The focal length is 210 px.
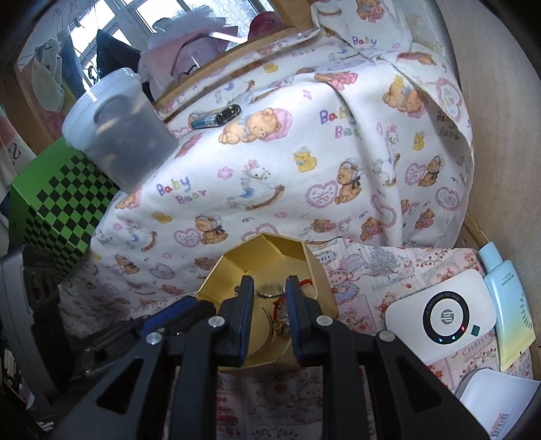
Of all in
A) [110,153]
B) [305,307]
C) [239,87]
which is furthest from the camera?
[239,87]

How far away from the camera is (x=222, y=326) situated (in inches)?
2.75

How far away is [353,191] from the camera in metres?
0.17

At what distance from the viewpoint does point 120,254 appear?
198mm

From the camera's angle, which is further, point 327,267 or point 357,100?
point 327,267

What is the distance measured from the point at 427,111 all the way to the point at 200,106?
22.6 cm

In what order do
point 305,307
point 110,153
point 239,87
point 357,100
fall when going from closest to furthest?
point 305,307 < point 357,100 < point 110,153 < point 239,87

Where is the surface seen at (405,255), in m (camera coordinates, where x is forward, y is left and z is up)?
(0.160, -0.126, -0.025)

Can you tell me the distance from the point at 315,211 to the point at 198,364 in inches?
5.89

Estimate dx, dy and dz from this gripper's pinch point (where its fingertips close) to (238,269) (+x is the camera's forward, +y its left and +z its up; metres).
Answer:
(0.094, 0.034, -0.009)

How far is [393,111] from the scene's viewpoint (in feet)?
0.36

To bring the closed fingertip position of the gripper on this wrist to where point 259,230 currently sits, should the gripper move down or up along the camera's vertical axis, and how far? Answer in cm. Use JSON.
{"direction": "up", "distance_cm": 3.4}

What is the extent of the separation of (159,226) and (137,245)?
0.148 feet

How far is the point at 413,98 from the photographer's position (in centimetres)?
10.0

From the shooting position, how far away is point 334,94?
0.11 m

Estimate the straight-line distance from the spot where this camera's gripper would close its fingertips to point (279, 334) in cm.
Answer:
6.0

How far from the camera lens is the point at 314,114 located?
0.390 feet

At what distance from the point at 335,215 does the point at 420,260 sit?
95 millimetres

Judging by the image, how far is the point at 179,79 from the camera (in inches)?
9.30

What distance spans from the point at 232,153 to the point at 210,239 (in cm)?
9.5

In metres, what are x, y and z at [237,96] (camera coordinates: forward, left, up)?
(0.182, 0.032, 0.137)

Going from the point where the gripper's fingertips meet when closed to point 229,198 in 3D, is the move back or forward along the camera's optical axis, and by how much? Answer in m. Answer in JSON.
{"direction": "forward", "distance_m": 0.028}

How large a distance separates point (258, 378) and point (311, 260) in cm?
11.0

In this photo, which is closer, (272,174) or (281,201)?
(272,174)

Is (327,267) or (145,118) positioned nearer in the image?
(145,118)

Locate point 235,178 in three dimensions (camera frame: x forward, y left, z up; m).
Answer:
(0.142, 0.024, 0.035)

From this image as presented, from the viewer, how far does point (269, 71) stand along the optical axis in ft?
0.58
